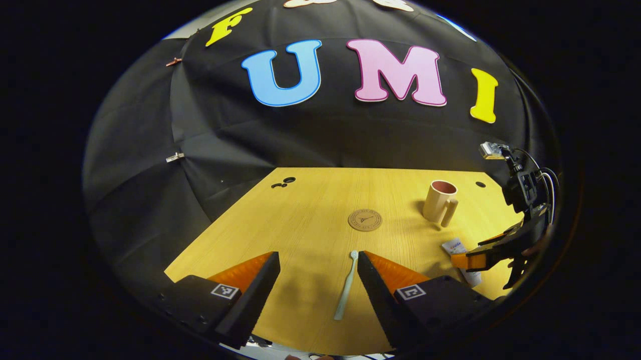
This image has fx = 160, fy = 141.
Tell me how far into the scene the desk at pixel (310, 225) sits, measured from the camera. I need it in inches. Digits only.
15.6
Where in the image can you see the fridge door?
Not found.
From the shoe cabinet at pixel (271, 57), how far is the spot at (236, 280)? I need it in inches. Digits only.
Not in view.
